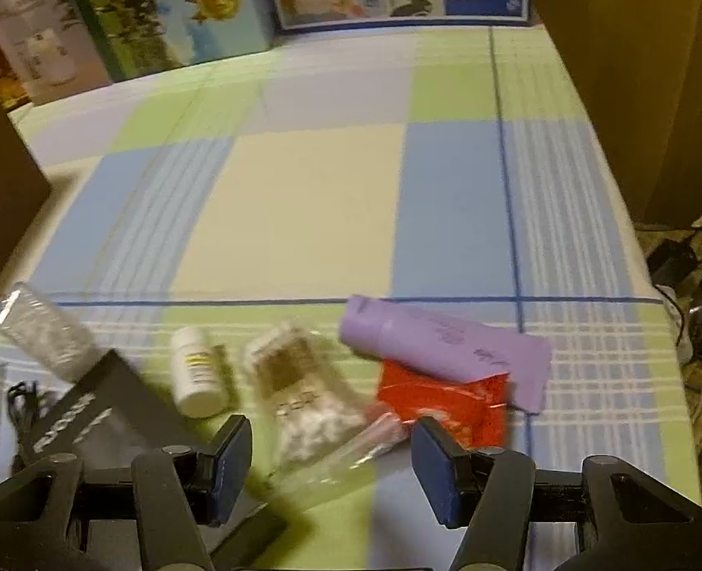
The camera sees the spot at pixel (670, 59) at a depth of 0.572 metres.
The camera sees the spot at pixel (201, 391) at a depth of 0.254 metres.
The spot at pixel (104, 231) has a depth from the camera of 0.380 metres.
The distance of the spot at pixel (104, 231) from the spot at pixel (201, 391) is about 0.200 metres.
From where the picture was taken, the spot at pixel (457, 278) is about 0.301 metres away.
